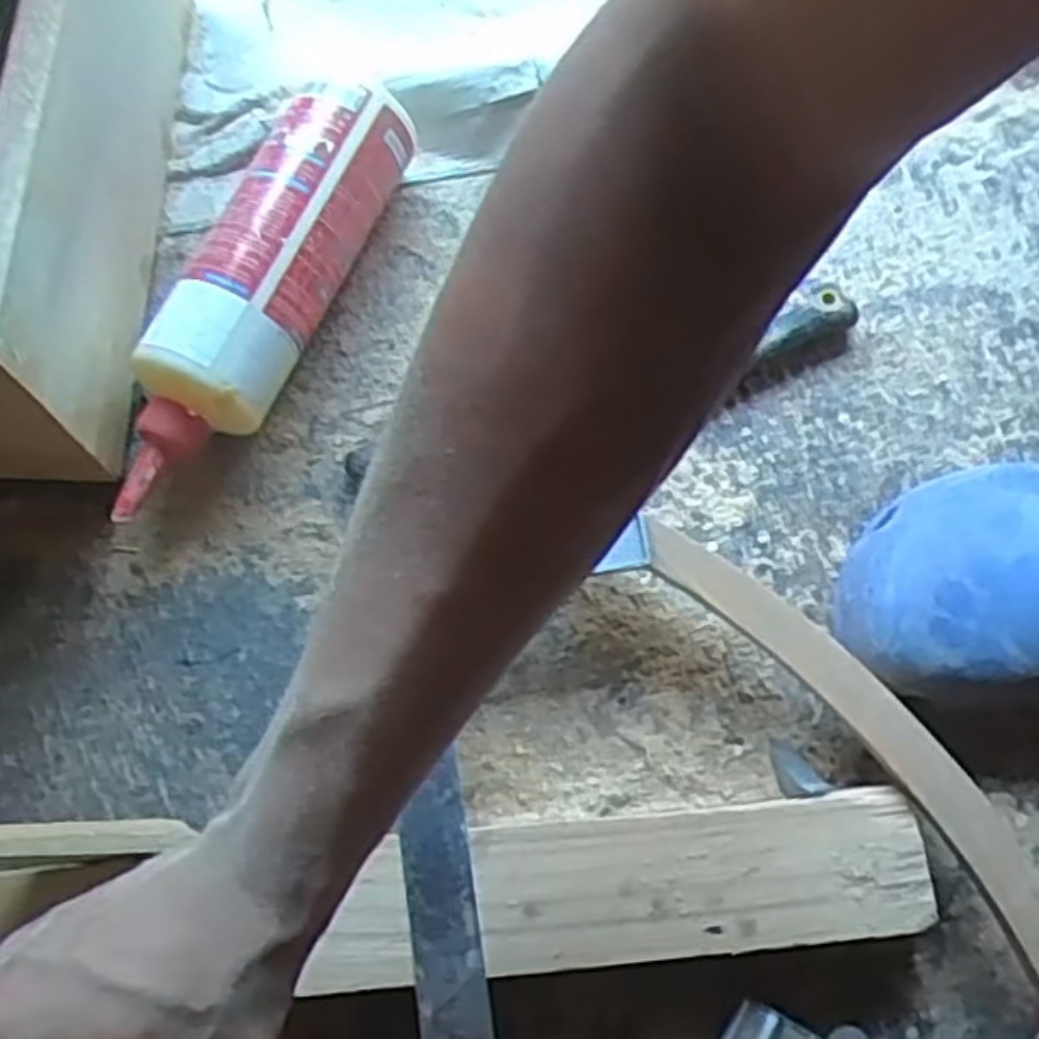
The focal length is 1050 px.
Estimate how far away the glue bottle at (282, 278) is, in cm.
51.7
